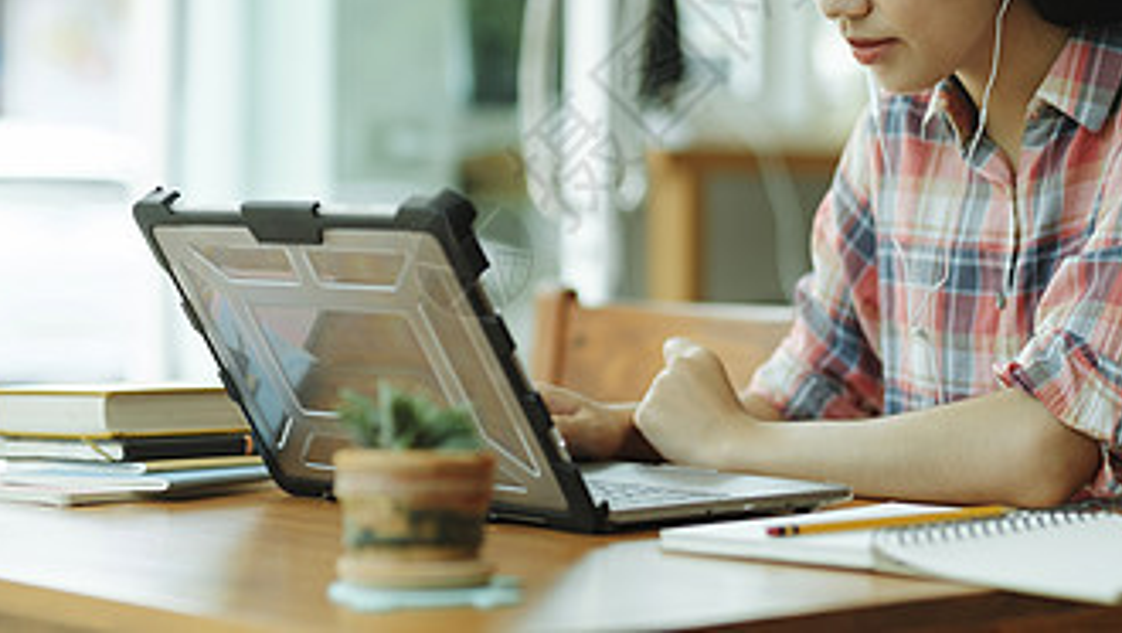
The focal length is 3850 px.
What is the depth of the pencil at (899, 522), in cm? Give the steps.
Opposite edges: (766, 533), (1005, 510)
True size across the view ≈ 15.5 cm
Size in pixels = sqrt((1005 - 766)^2 + (533 - 510)^2) = 240 px
Distance from the camera = focal length * true size / size in pixels = 3850 * 15.5 / 240 = 248.6 cm
